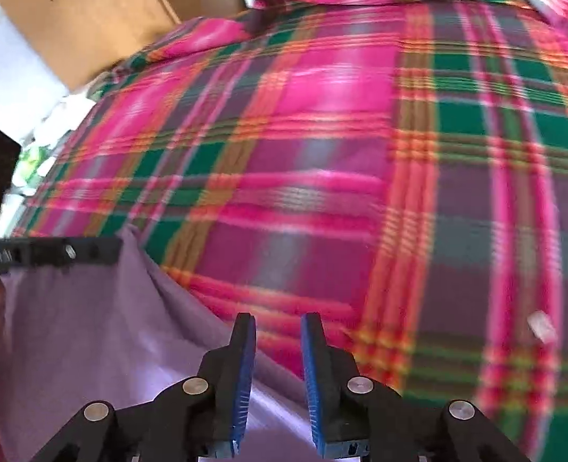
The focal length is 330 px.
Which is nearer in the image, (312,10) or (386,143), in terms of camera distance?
(386,143)

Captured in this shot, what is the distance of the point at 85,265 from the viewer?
0.232 m

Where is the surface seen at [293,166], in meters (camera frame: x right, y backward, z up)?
(0.007, -0.224, 0.044)

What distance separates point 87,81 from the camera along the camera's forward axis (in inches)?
46.37

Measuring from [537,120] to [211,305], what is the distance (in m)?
0.257

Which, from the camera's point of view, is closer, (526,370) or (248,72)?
(526,370)

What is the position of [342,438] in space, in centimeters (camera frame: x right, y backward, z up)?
(1.4, -6.5, -4.8)

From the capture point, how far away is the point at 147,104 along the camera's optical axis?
38.0 centimetres

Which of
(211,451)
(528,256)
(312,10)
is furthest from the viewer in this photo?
(312,10)

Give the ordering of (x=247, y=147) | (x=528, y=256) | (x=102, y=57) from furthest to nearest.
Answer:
(x=102, y=57)
(x=247, y=147)
(x=528, y=256)

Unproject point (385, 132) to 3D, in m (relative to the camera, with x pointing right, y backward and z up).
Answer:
(0.070, -0.213, 0.068)

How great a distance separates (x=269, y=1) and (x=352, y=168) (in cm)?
29.7

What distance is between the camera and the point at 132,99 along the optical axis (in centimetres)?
41.3

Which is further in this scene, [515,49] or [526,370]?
[515,49]

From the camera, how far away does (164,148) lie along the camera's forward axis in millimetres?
303

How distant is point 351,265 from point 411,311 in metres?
0.041

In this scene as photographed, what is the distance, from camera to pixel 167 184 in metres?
0.270

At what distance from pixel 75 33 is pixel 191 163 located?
120.0cm

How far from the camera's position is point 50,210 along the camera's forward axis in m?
0.349

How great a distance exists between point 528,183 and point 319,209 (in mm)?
134

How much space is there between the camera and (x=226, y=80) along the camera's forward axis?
1.083ft

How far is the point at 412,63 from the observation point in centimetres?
24.6

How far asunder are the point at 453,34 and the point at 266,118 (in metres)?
0.210
